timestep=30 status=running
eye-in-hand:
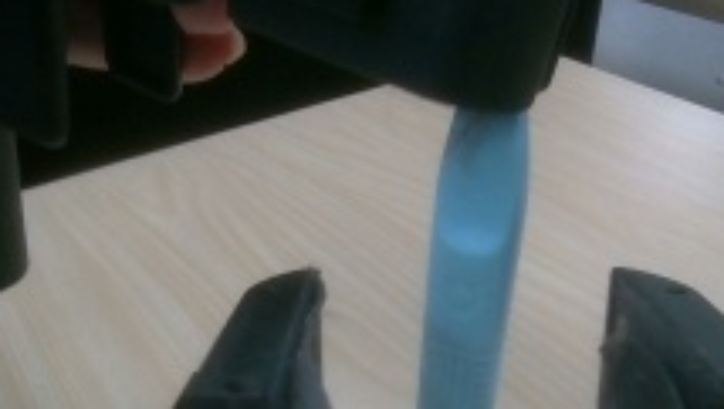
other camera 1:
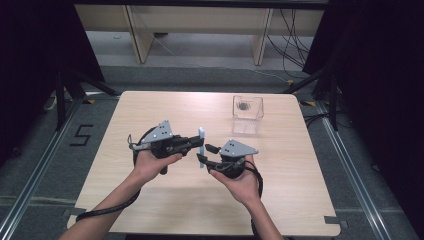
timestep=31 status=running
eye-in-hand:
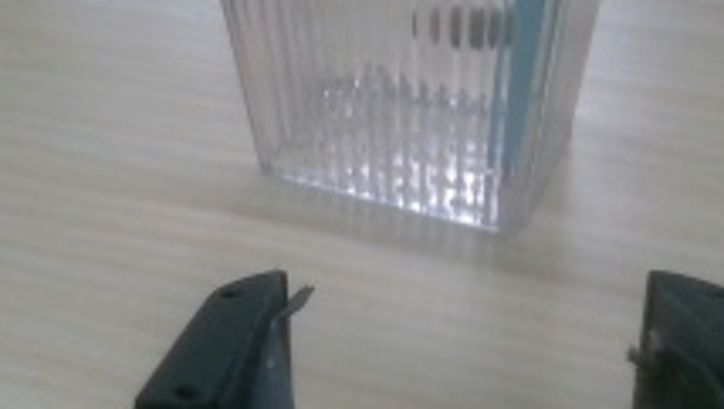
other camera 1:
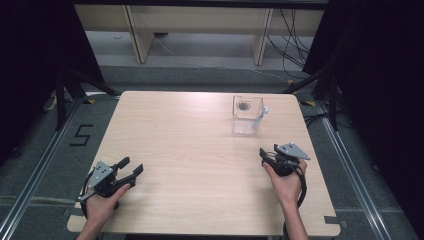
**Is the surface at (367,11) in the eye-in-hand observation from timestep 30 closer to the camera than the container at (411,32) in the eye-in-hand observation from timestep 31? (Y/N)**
Y

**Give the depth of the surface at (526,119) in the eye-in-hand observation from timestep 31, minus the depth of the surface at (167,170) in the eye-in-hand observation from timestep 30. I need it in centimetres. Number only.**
-23.8

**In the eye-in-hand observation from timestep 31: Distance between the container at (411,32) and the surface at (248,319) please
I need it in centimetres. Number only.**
13.4

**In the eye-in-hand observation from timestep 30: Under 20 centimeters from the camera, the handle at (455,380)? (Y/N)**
Y

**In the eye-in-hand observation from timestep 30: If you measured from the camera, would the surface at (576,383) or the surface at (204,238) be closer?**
surface at (576,383)

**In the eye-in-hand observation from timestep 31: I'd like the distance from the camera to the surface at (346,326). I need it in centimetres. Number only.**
21.0

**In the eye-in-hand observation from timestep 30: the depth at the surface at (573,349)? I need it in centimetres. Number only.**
29.9

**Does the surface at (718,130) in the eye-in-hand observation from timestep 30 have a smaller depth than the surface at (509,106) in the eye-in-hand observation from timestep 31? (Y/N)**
N

